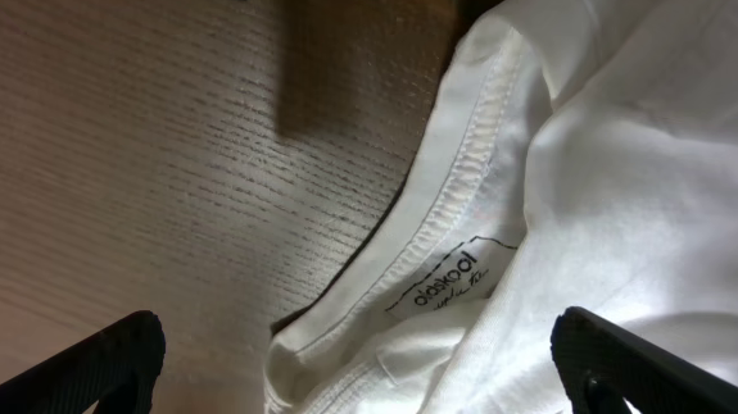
Prompt: Is the pointing axis of your fingers within 4 centimetres of the creased T-shirt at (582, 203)?
Response: no

Prompt: need to line the fingers up with the label, which way, left or right? Answer in a sentence.
Response: Horizontally, the label is offset from the gripper to the right.

Prompt: Robot, how far forward along the approach axis is the creased T-shirt from your fingertips, in centimeters? Answer in a sentence.
Response: Looking down the gripper's axis, the fingertips are behind the creased T-shirt by 2.7 centimetres.

Prompt: Give the along-axis distance from the fingertip plane to the label. I need it in centimeters. Answer in a sentence.
Response: The forward offset of the label from the gripper's fingertips along the gripper's axis is 5.2 centimetres.

